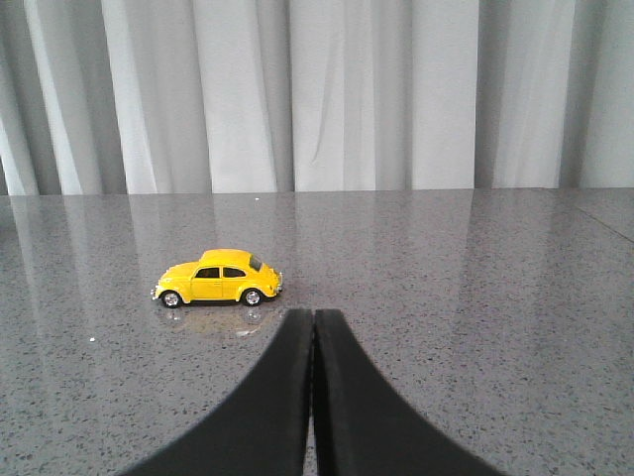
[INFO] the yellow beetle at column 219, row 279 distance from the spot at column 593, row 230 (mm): 436
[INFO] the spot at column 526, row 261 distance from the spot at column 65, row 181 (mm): 661
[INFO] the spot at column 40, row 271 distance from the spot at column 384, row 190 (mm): 472
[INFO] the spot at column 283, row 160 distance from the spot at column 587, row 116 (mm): 454
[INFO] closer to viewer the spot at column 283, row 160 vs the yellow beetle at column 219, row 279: yellow beetle at column 219, row 279
